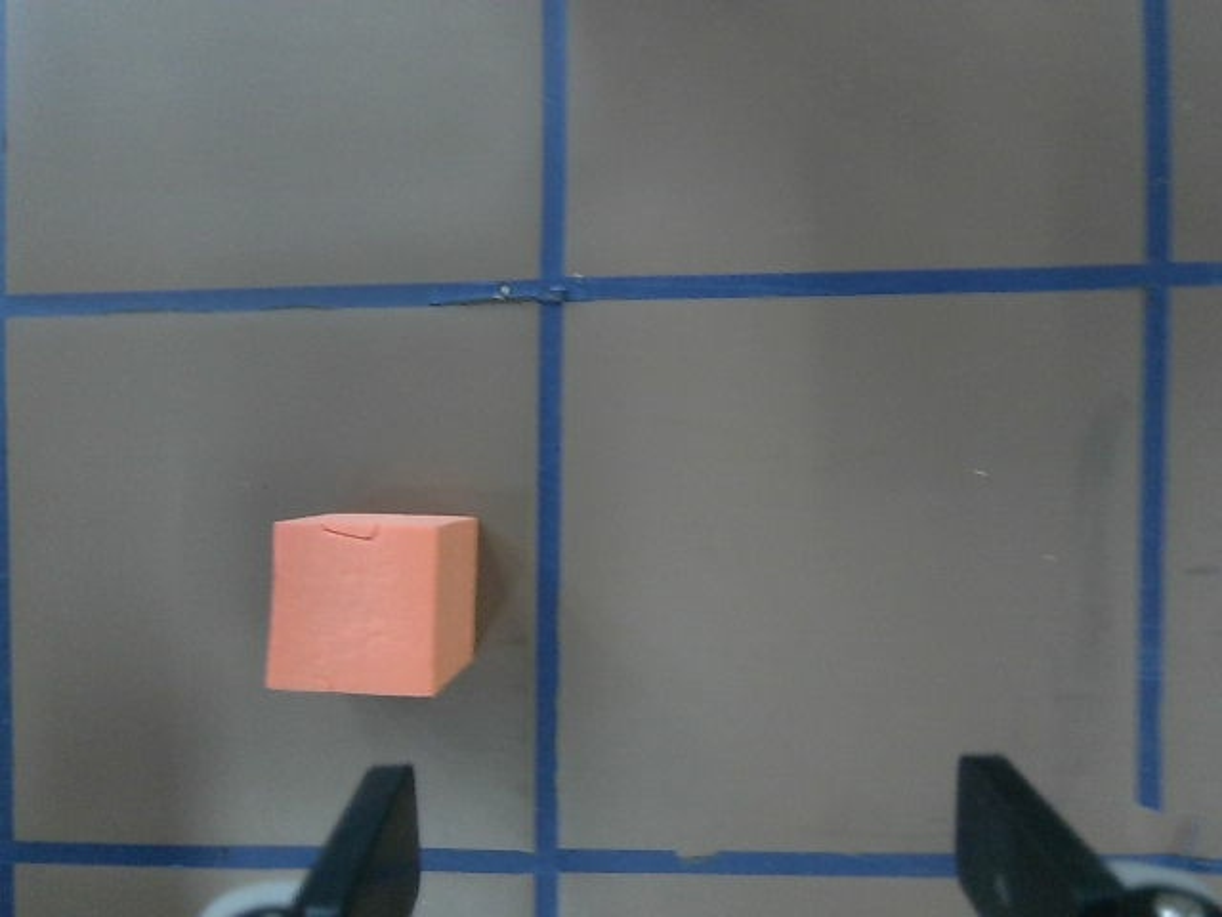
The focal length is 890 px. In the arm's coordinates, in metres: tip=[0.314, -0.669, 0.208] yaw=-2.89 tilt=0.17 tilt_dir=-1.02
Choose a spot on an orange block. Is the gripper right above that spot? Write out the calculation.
Orange block: pixel (371, 587)
Spot straight below the gripper: (676, 632)
Error right in the image ≈ -0.106 m
Error up in the image ≈ 0.025 m
Image right, in the arm's axes = (cos(yaw), sin(yaw)) = (cos(-2.89), sin(-2.89)) = (-0.969, -0.249)
Image up, in the arm's axes = (-sin(yaw), cos(yaw)) = (0.249, -0.969)
Move = error right × image right + error up × image up = -0.106 × (-0.969, -0.249) + 0.025 × (0.249, -0.969) = (0.109, 0.002) m
New position = tip + move = (0.314, -0.669) + (0.109, 0.002) = (0.423, -0.667) m
Length of the move = √(0.109² + 0.002²) = 0.109 m
Lined up (within 0.02 m)? 0.109 ≥ 0.02, so no
